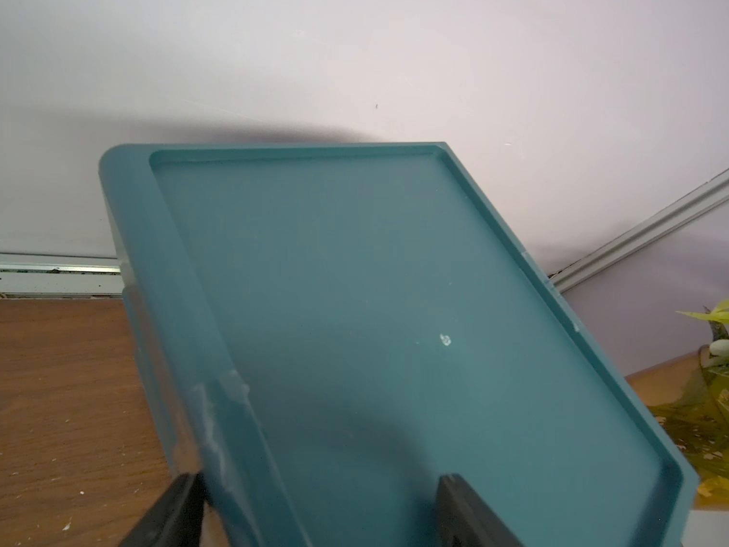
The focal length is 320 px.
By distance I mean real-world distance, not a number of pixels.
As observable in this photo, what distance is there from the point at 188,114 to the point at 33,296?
0.668 feet

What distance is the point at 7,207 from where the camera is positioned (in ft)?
0.71

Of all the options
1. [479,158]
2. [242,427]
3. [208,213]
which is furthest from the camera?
[479,158]

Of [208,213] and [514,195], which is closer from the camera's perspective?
[208,213]

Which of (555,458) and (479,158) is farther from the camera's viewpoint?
(479,158)

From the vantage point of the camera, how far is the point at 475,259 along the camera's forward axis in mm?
178

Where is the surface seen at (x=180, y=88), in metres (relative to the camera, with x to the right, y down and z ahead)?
(-0.120, -0.112, 0.201)

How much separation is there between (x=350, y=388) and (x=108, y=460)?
236 millimetres

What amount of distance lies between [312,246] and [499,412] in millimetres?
94

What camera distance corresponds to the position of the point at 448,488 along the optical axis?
0.08m

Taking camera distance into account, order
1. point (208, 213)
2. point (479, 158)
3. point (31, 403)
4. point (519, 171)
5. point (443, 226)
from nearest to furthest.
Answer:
1. point (208, 213)
2. point (443, 226)
3. point (31, 403)
4. point (479, 158)
5. point (519, 171)

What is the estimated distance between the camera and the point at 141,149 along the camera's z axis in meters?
0.10

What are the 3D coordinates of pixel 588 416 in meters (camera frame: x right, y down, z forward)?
(0.099, 0.060, 0.156)

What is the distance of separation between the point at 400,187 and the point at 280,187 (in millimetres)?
73

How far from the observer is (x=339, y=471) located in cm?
9.1

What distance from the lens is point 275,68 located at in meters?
0.21

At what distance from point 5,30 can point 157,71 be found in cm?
7.0

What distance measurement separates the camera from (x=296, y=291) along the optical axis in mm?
112

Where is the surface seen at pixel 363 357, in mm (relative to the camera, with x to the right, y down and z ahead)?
(-1, 28, 113)

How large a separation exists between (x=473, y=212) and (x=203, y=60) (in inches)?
7.33

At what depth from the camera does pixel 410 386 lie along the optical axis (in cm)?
11.7

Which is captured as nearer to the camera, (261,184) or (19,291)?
(261,184)

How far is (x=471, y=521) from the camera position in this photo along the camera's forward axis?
6.9 cm
